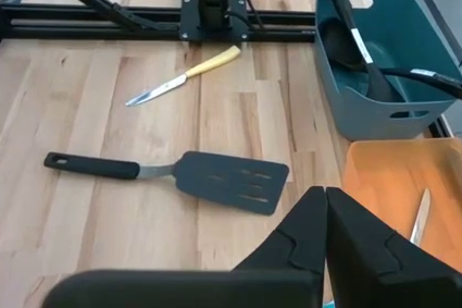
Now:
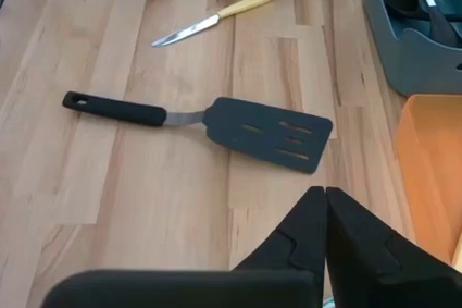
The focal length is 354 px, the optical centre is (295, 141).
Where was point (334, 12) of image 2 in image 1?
[289, 67]
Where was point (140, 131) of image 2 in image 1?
[116, 184]
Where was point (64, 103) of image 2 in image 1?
[45, 163]
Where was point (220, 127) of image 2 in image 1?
[188, 179]
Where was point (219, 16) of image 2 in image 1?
[186, 76]
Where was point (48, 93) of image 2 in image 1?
[29, 153]
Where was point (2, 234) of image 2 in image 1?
out of view
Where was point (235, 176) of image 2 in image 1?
[202, 222]
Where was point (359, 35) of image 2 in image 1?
[311, 87]
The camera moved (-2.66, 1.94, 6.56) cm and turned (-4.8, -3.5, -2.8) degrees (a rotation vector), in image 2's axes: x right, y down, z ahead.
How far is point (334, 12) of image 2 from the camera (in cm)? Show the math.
Match in image 1: (289, 67)
Lens distortion: small
With the camera's turn undone = (289, 67) rotated by (4.8, 3.5, 2.8) degrees = (315, 36)
Parallax in y = 36 − 12 = 24 px
Pixels from centre = 36 − 141 = -105 px
Depth = (focal length × move down − pixels from centre × move ahead) / parallax = (354 × 1.94 − (-105) × 6.56) / 24 = (686.76 − (-688.8)) / 24 = 1375.56 / 24 = 57.3 cm
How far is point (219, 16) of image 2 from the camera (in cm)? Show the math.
Match in image 1: (186, 76)
Lens distortion: small
With the camera's turn undone = (186, 76) rotated by (4.8, 3.5, 2.8) degrees = (211, 41)
Parallax in y = 41 − 16 = 25 px
Pixels from centre = 41 − 141 = -100 px
Depth = (focal length × move down − pixels from centre × move ahead) / parallax = (354 × 1.94 − (-100) × 6.56) / 25 = (686.76 − (-656)) / 25 = 1342.76 / 25 = 53.7 cm
